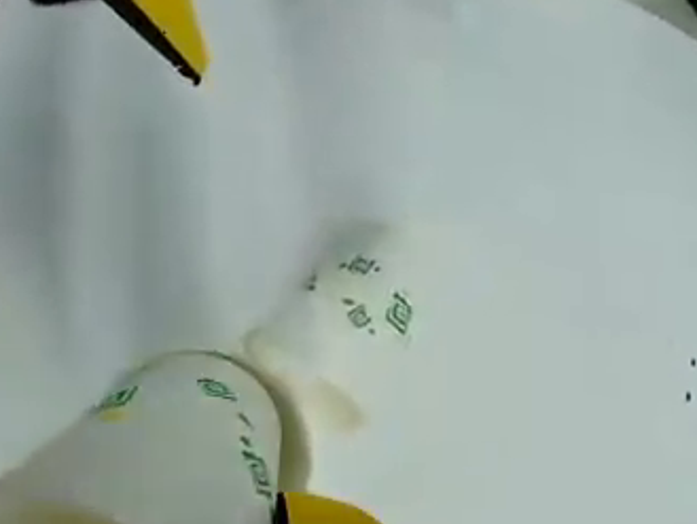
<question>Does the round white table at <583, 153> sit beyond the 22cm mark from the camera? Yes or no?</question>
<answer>Yes</answer>
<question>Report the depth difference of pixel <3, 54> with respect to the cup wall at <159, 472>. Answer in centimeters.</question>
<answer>17.4cm</answer>
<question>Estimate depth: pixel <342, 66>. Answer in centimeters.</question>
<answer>30.2cm</answer>
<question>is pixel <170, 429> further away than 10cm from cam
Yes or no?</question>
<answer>No</answer>
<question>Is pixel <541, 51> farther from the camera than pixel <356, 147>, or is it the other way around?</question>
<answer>Pixel <541, 51></answer>
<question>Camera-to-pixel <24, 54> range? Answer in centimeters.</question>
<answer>24.2cm</answer>
